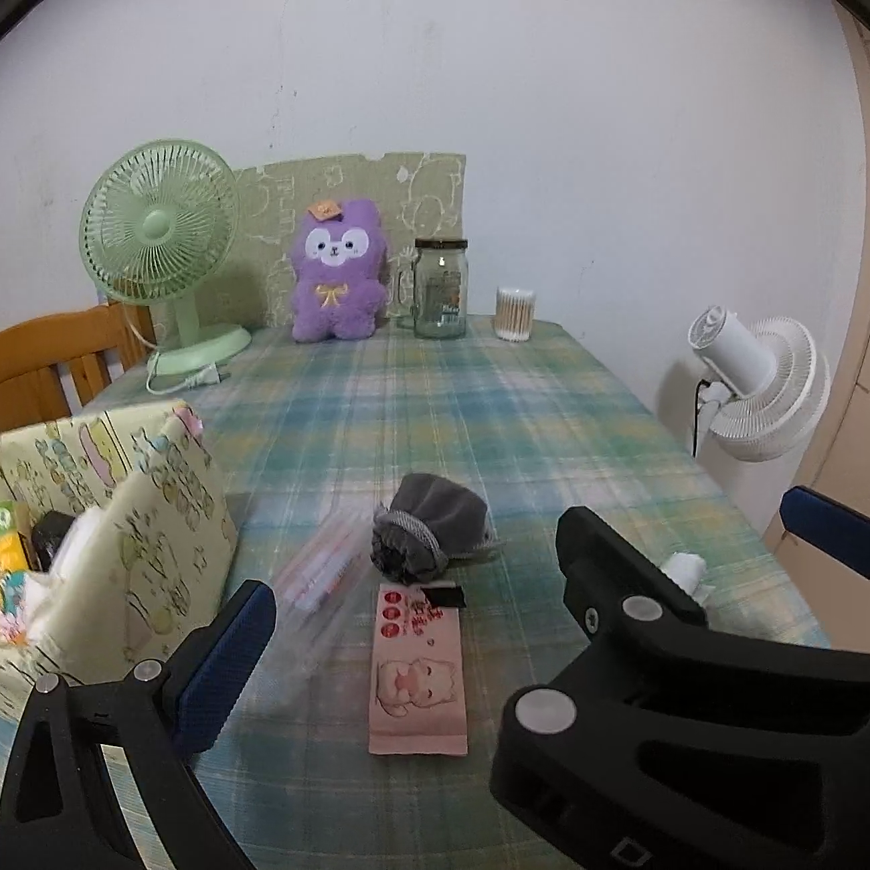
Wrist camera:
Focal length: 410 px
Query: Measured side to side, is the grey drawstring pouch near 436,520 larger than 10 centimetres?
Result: No
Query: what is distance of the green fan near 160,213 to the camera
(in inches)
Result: 12.8 inches
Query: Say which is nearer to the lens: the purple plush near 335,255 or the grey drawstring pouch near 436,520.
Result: The grey drawstring pouch
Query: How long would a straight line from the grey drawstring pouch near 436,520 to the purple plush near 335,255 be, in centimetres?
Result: 45.9 centimetres
